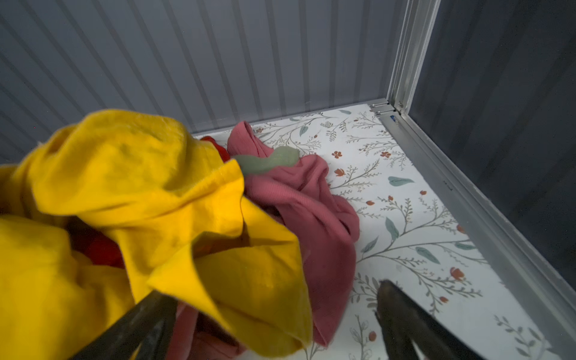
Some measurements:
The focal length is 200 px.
Relative to my fingertips, how far to the side is the cloth at (291, 191), in metres?
right: 0.015 m

In the approach direction, what's the distance between the fingertips and the cloth at (291, 191)?
(1) 0.102 m
(2) 0.625 m
(3) 0.342 m
(4) 0.187 m
(1) 0.102 m

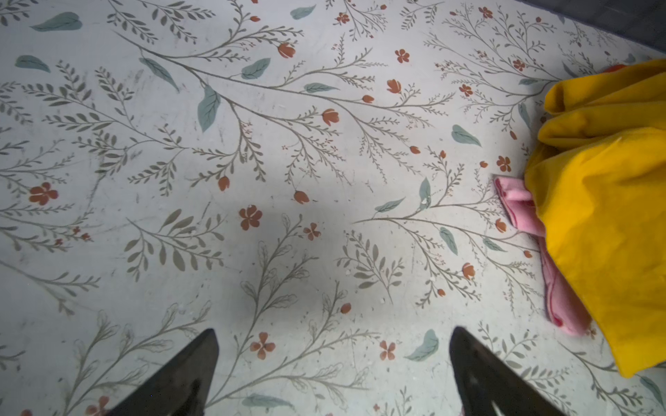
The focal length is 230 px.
Relative to my fingertips, how far to the side is the cloth at (595, 174)?
(1) left: 0.198 m
(2) right: 0.198 m
(2) right: 0.198 m

In the approach direction, what's the distance between the fingertips and the pink garment at (567, 312)?
(1) 0.069 m
(2) 0.032 m
(1) 0.069 m

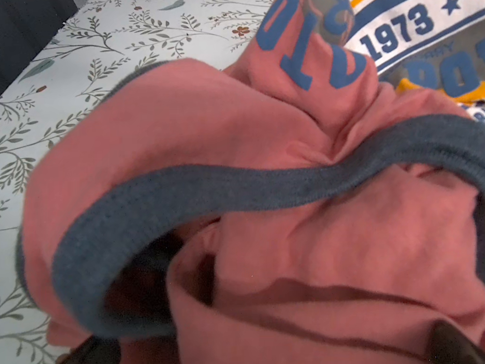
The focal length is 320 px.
Relative to my fingertips, how far to the side is the cloth at (341, 200)?
(1) left: 0.026 m
(2) right: 0.026 m
(2) right: 0.026 m

In the approach direction, what's the distance between the fingertips and the cloth at (341, 200)?
(1) 0.024 m
(2) 0.055 m
(3) 0.016 m
(4) 0.036 m
(4) 0.036 m

